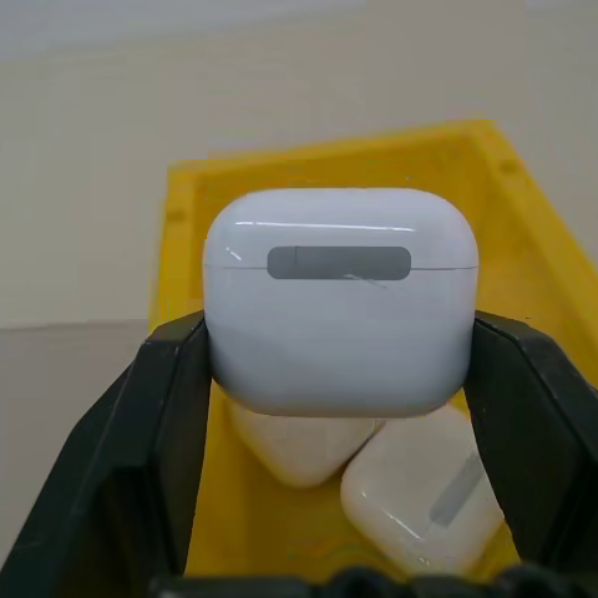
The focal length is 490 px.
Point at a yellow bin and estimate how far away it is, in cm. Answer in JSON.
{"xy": [535, 224], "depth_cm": 13.5}
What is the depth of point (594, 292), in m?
0.109
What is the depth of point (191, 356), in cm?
8.2
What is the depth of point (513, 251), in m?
0.145
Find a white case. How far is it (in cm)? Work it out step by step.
Pixel: (340, 299)
Edge pixels: (204, 303), (475, 303)
Size in pixels = 475 - 204 = 271 px
True size ≈ 4.8 cm
Depth = focal length * true size / size in pixels = 490 * 4.8 / 271 = 8.7 cm
